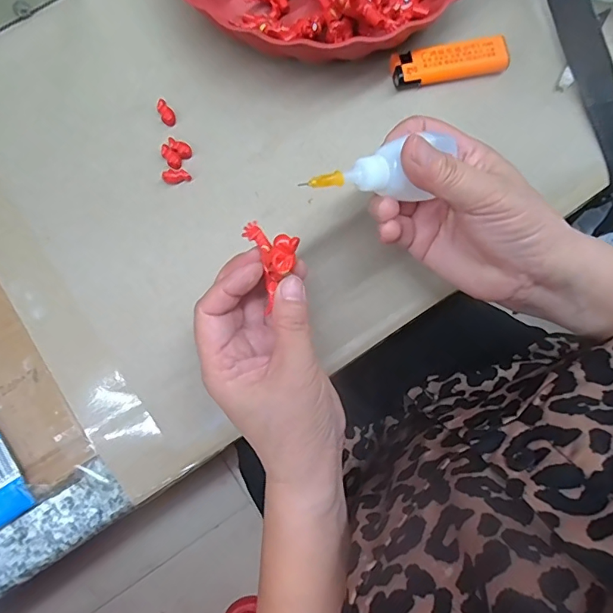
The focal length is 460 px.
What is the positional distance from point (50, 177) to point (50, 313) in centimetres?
9.3

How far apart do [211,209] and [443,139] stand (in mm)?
153

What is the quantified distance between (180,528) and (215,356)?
884 millimetres

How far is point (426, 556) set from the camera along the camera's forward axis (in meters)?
0.205

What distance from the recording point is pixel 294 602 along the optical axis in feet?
0.807

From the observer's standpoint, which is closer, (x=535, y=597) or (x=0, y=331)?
(x=535, y=597)

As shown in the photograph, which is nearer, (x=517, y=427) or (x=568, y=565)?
(x=568, y=565)

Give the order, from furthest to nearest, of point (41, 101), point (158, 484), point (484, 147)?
point (41, 101), point (158, 484), point (484, 147)

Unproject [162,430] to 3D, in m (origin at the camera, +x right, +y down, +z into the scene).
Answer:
(-0.090, 0.077, 0.286)

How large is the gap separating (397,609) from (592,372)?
5.57 inches

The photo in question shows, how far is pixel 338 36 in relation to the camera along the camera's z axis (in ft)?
1.026

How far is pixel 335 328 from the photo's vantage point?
304 mm

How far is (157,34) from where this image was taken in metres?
0.329

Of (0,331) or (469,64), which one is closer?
(0,331)

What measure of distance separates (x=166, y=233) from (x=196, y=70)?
12.3cm

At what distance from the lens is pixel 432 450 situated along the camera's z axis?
248 millimetres

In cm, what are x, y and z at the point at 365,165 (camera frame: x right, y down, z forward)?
(2.9, -6.9, 22.4)

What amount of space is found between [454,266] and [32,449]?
0.905 feet

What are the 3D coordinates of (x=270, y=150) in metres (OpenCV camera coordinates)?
(-0.025, -0.109, 0.321)

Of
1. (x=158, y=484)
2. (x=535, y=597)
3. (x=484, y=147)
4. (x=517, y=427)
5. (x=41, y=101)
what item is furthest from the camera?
(x=41, y=101)

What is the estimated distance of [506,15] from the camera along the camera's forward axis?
35.2 cm

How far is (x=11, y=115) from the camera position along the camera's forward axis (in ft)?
1.044

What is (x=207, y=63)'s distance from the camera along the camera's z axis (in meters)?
0.328
